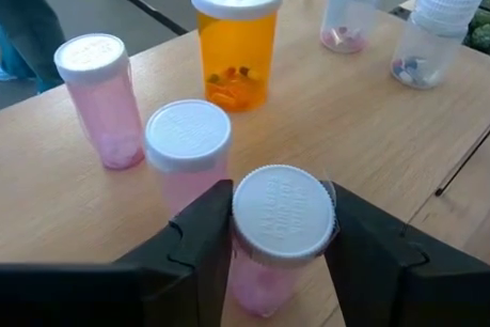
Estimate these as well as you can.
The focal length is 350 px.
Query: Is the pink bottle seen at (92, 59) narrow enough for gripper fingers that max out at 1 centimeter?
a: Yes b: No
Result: b
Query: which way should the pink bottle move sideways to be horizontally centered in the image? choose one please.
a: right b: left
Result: a
